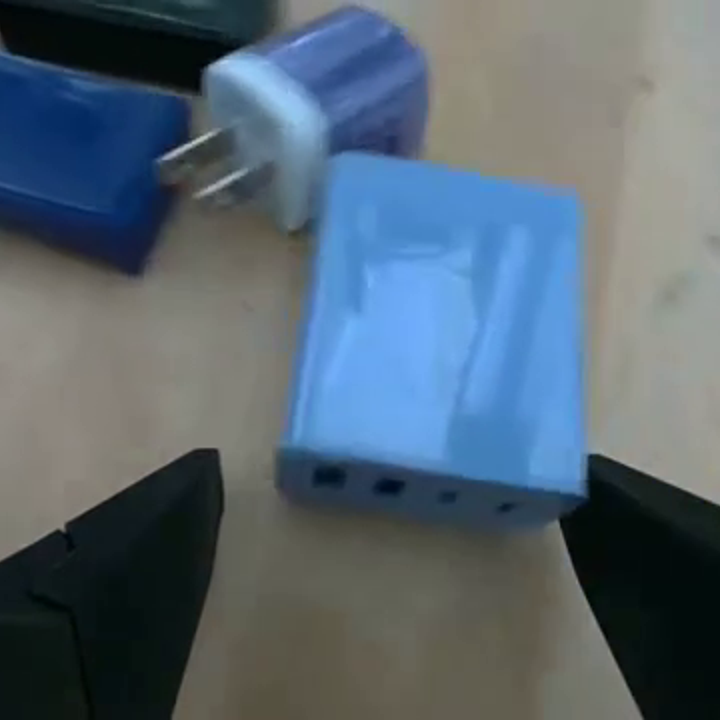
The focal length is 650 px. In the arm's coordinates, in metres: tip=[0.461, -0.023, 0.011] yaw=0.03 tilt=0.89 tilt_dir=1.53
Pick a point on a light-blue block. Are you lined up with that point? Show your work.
Light-blue block: at (441, 341)
Spot straight below the gripper: (386, 474)
Gap right in the image ≈ 0.004 m
Gap up in the image ≈ 0.012 m
Image right, in the arm's axes = (cos(yaw), sin(yaw)) = (cos(0.03), sin(0.03)) = (1.000, 0.030)
Image up, in the arm's axes = (-sin(yaw), cos(yaw)) = (-0.030, 1.000)
Move = gap right × image right + gap up × image up = 0.004 × (1.000, 0.030) + 0.012 × (-0.030, 1.000) = (0.004, 0.012) m
Target = tip + move = (0.461, -0.023) + (0.004, 0.012) = (0.465, -0.011) m
Distance to move = √(0.004² + 0.012²) = 0.013 m
Lined up (within 0.02 m)? 0.013 < 0.02, so yes
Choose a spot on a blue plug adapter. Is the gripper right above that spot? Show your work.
Blue plug adapter: at (317, 91)
Spot straight below the gripper: (386, 474)
Gap right in the image ≈ -0.015 m
Gap up in the image ≈ 0.057 m
Image right, in the arm's axes = (cos(yaw), sin(yaw)) = (cos(0.03), sin(0.03)) = (1.000, 0.030)
Image up, in the arm's axes = (-sin(yaw), cos(yaw)) = (-0.030, 1.000)
Move = gap right × image right + gap up × image up = -0.015 × (1.000, 0.030) + 0.057 × (-0.030, 1.000) = (-0.017, 0.057) m
Target = tip + move = (0.461, -0.023) + (-0.017, 0.057) = (0.444, 0.034) m
Distance to move = √((-0.017)² + 0.057²) = 0.059 m
Lined up (within 0.02 m)? 0.059 ≥ 0.02, so no
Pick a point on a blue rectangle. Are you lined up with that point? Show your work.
Blue rectangle: at (3, 141)
Spot straight below the gripper: (386, 474)
Gap right in the image ≈ -0.072 m
Gap up in the image ≈ 0.056 m
Image right, in the arm's axes = (cos(yaw), sin(yaw)) = (cos(0.03), sin(0.03)) = (1.000, 0.030)
Image up, in the arm's axes = (-sin(yaw), cos(yaw)) = (-0.030, 1.000)
Move = gap right × image right + gap up × image up = -0.072 × (1.000, 0.030) + 0.056 × (-0.030, 1.000) = (-0.074, 0.054) m
Target = tip + move = (0.461, -0.023) + (-0.074, 0.054) = (0.387, 0.031) m
Distance to move = √((-0.074)² + 0.054²) = 0.092 m
Lined up (within 0.02 m)? 0.092 ≥ 0.02, so no
